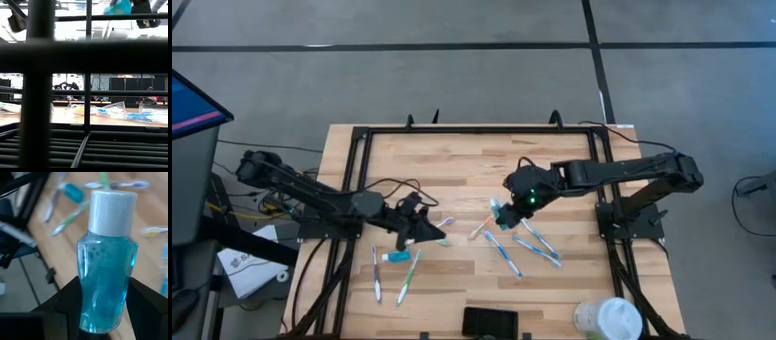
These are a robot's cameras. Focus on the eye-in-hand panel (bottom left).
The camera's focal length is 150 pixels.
the white cap @ x=112, y=211, width
-> 1 in
Where along the depth axis is the white cap @ x=112, y=211, counting from the camera?
-> 3 in
